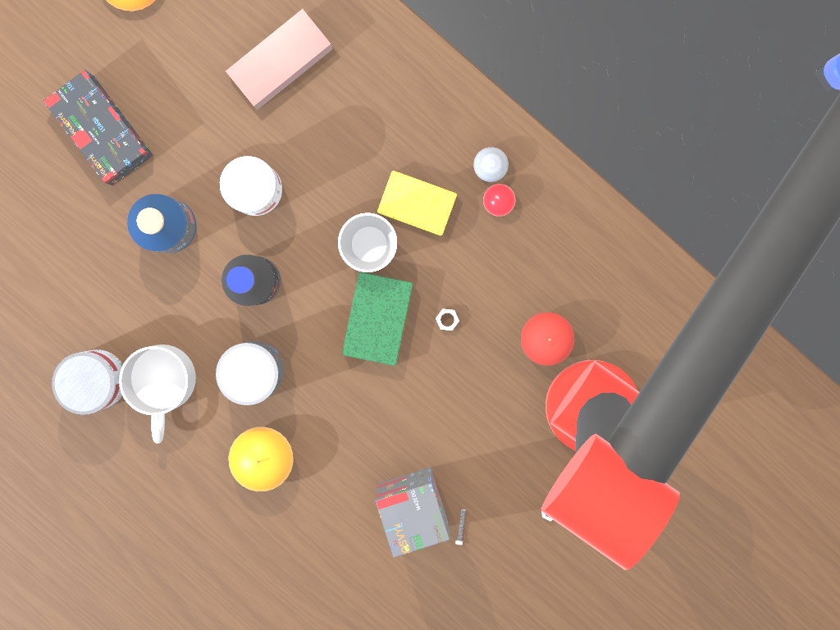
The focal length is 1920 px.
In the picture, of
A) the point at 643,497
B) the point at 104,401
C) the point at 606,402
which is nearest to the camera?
the point at 643,497

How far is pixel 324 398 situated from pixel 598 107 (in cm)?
96.1

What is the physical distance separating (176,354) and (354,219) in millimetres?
269

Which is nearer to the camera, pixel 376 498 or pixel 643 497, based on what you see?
pixel 643 497

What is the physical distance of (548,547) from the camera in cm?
238.6

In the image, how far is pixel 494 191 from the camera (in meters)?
2.344

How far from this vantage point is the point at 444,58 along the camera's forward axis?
2.378m

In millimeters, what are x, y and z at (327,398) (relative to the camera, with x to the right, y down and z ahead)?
(-115, 103, 2383)

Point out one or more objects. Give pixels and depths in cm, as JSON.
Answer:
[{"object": "bolt", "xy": [460, 528], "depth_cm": 237.8}]

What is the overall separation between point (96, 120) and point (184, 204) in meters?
0.149

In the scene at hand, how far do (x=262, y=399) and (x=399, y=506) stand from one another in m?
0.220

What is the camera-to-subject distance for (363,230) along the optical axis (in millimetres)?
2376

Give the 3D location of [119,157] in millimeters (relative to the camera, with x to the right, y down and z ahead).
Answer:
(-362, -189, 2309)

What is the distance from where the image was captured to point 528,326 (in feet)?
7.667

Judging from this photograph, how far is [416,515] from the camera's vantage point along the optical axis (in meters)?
2.190

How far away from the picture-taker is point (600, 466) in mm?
1743

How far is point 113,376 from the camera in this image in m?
2.279

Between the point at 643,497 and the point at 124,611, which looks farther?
the point at 124,611
